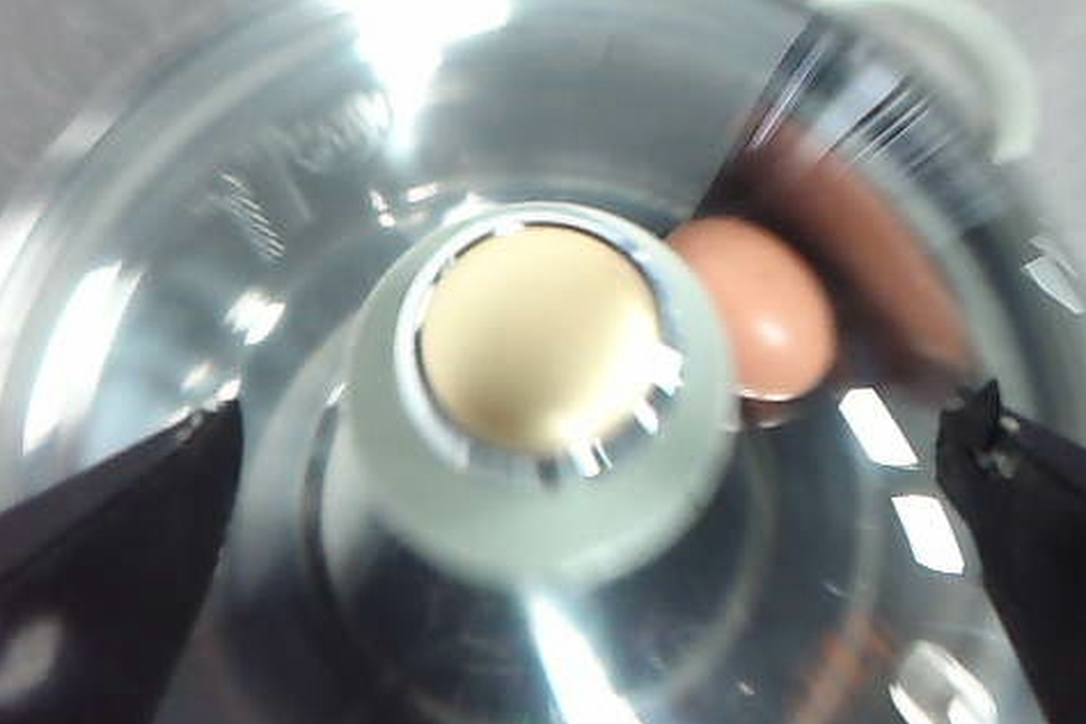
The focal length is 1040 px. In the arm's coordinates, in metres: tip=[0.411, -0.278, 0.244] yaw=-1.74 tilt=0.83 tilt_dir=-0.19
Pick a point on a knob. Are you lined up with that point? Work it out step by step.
Knob: at (539, 351)
Going straight down, the gripper lands at: (590, 512)
Offset right in the image ≈ -0.009 m
Offset up in the image ≈ 0.023 m
Image right, in the arm's axes = (cos(yaw), sin(yaw)) = (cos(-1.74), sin(-1.74)) = (-0.168, -0.986)
Image up, in the arm's axes = (-sin(yaw), cos(yaw)) = (0.986, -0.168)
Move = offset right × image right + offset up × image up = -0.009 × (-0.168, -0.986) + 0.023 × (0.986, -0.168) = (0.024, 0.005) m
Target = tip + move = (0.411, -0.278) + (0.024, 0.005) = (0.435, -0.273) m
Length of the move = √(0.024² + 0.005²) = 0.025 m
Lined up (within 0.02 m)? 0.025 ≥ 0.02, so no
